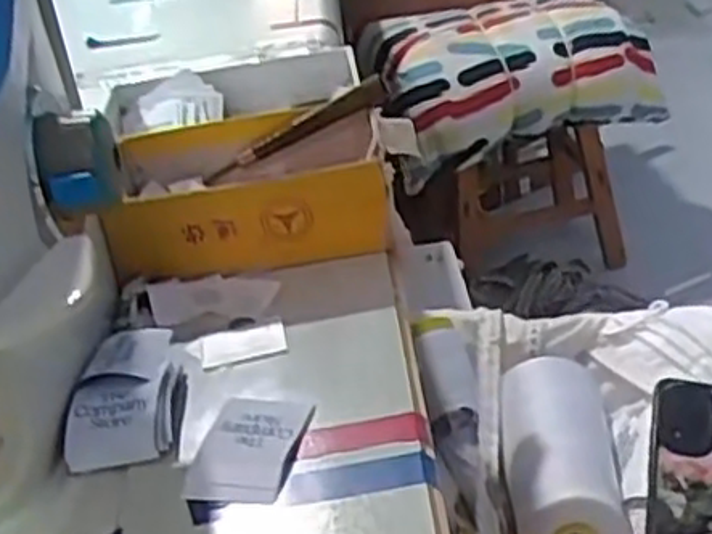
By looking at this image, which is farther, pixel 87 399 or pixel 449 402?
pixel 449 402

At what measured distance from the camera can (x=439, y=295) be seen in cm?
128.7

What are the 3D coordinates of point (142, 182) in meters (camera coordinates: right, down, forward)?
(-0.123, -0.049, 0.573)

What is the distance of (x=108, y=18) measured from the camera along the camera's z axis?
58.58 inches

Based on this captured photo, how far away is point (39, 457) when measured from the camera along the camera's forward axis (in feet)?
1.30

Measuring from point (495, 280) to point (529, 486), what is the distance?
1214 mm

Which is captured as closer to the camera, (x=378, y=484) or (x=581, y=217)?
(x=378, y=484)

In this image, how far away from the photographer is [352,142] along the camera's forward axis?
0.56 metres

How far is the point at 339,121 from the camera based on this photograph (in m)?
0.56

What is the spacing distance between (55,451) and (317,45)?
63.3cm

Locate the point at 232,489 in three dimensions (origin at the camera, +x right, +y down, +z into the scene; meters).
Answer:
(-0.047, 0.085, 0.380)

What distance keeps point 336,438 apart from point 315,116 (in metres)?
0.22

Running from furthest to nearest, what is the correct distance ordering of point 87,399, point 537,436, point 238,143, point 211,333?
point 537,436 → point 238,143 → point 211,333 → point 87,399

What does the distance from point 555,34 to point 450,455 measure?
4.000ft

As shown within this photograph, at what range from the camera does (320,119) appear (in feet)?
1.83

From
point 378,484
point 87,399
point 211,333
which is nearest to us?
point 378,484

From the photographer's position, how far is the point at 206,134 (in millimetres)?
561

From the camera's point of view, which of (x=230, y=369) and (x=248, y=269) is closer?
(x=230, y=369)

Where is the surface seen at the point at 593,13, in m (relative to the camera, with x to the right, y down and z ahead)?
(0.442, -0.470, 1.838)

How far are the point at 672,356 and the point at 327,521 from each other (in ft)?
1.42

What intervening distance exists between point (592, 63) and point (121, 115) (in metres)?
1.25

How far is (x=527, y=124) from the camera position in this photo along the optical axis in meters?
1.78

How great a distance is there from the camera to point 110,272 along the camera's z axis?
50.9cm
